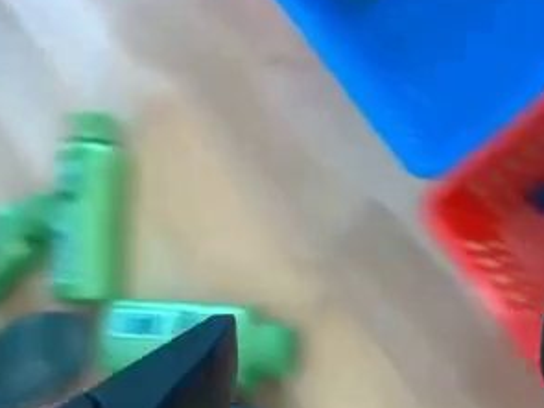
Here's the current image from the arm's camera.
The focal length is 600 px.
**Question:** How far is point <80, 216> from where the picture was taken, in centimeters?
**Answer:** Point <80, 216> sits about 31.0 centimeters away.

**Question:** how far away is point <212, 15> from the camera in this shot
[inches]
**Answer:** Its depth is about 12.6 inches.

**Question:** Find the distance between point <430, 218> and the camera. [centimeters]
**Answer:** It's 19.0 centimeters away.

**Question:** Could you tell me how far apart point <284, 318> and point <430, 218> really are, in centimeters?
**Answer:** Looks like 10.6 centimeters.

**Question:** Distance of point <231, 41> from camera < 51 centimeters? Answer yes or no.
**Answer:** Yes.

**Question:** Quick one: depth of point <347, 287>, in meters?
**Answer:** It's 0.261 meters away.

